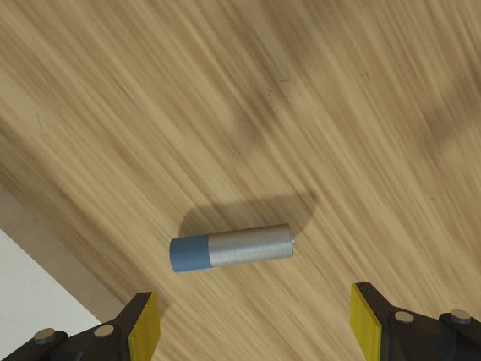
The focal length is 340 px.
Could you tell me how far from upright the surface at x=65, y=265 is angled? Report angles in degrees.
0
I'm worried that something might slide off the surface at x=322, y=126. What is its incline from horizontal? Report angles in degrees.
0
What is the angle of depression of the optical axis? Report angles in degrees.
70
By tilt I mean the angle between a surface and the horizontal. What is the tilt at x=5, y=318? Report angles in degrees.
0
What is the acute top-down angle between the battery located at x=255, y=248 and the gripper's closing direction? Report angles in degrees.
6
